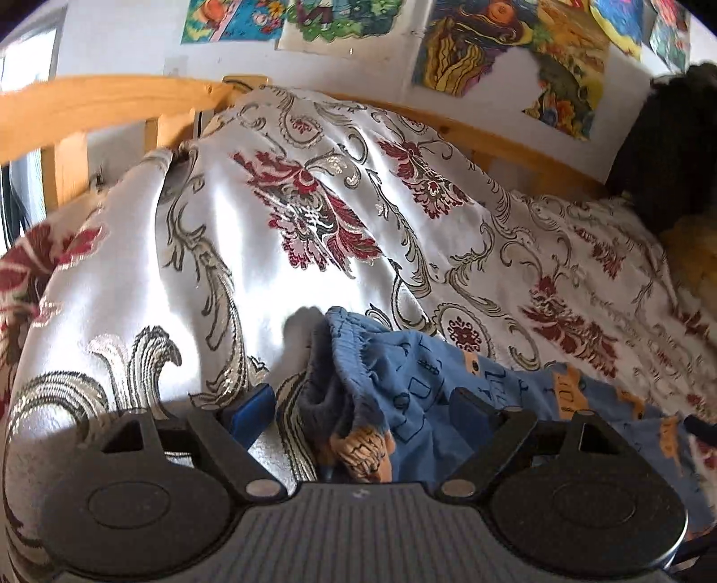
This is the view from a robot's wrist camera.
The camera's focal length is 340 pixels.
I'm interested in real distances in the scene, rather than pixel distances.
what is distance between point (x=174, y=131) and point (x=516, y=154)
~28.4 in
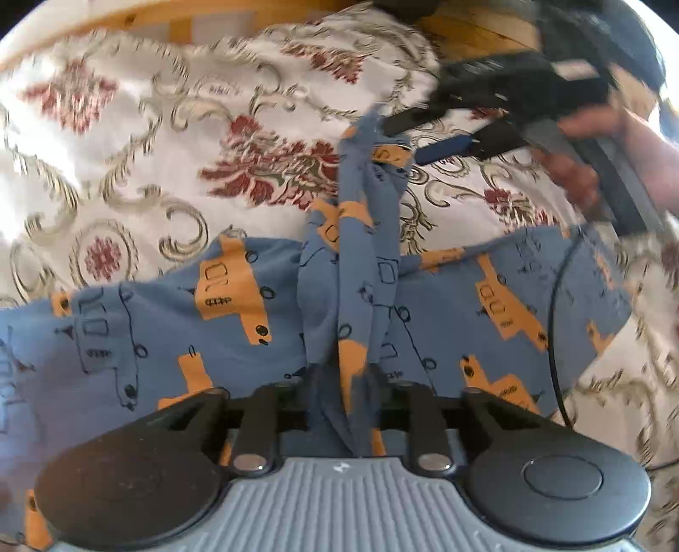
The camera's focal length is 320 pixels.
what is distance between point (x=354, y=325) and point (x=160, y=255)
~6.4 in
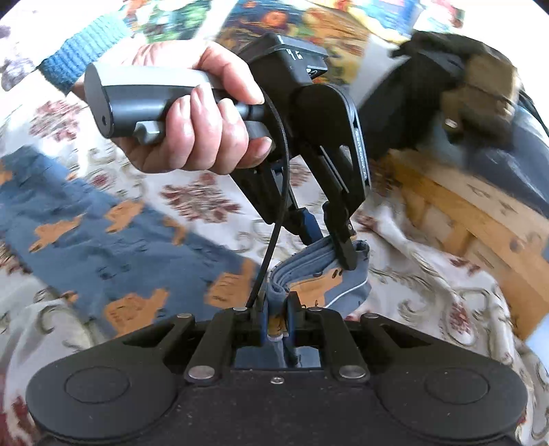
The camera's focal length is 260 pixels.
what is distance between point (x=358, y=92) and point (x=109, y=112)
~38.6 in
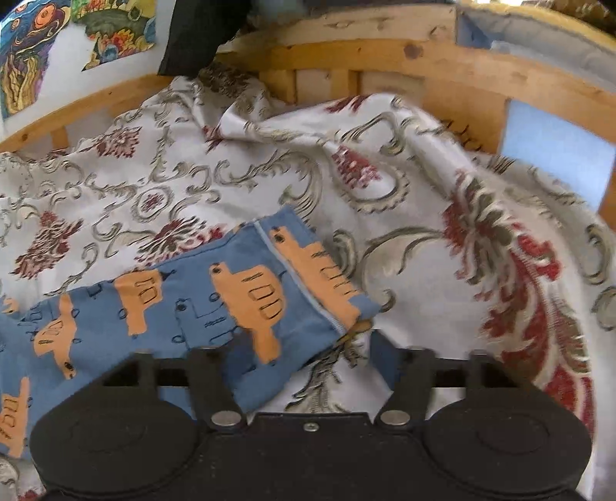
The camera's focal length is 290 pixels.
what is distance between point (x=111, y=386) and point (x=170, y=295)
~7.2 in
